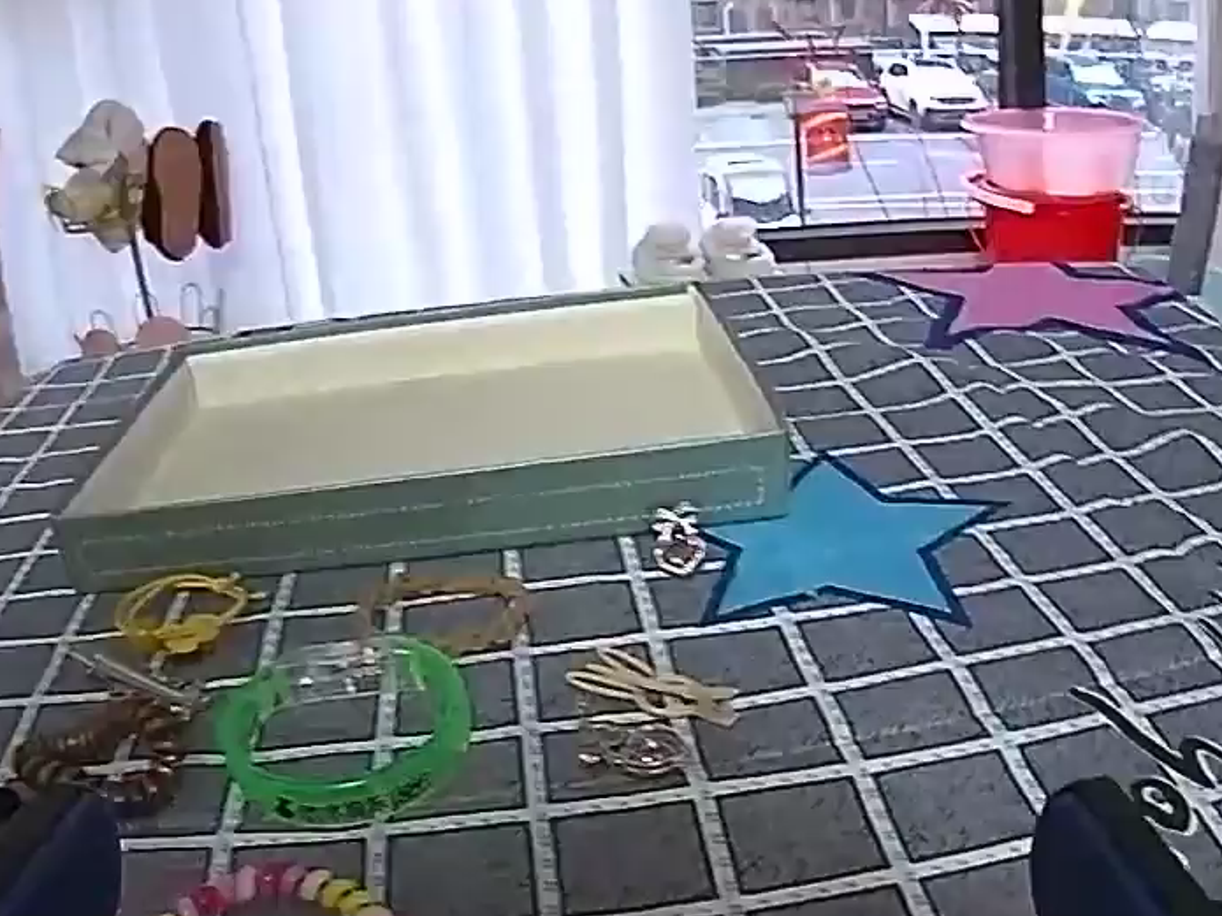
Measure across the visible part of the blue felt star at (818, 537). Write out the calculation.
Physical size: about 9.5 cm
Edges: (700, 537), (953, 539)
Size in pixels = sqrt((953 - 700)^2 + (539 - 537)^2) = 253 px
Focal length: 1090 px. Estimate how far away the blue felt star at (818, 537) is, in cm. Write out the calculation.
Depth = focal length * physical size / size in pixels = 1090 * 9.5 / 253 = 40.9 cm
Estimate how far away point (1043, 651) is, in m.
0.313
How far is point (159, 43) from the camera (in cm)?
192.1
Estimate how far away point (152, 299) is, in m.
2.114
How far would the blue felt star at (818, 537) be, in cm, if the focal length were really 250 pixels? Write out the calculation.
Depth = focal length * physical size / size in pixels = 250 * 9.5 / 253 = 9.4 cm
